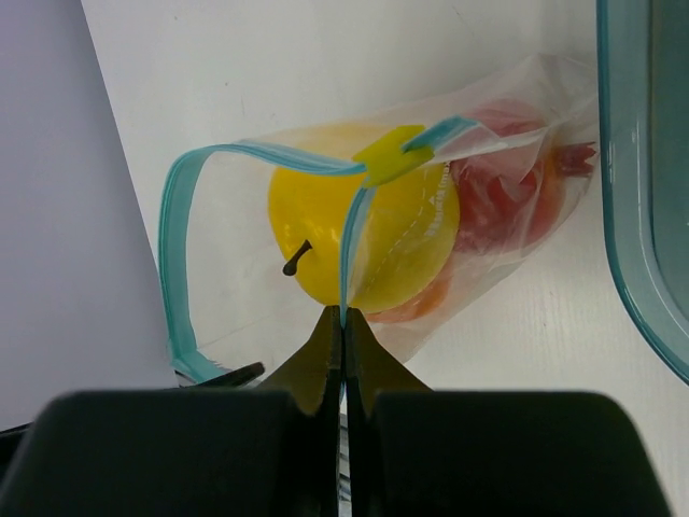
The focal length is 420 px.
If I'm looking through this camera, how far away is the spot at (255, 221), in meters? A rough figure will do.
About 0.43 meters
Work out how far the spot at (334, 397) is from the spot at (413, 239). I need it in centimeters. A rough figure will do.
About 10 centimeters
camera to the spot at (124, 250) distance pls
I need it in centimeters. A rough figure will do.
About 68 centimeters
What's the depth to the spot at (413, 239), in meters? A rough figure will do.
About 0.16 meters
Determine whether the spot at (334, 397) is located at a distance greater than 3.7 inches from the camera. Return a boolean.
False
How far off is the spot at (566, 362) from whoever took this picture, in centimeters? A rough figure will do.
About 25 centimeters
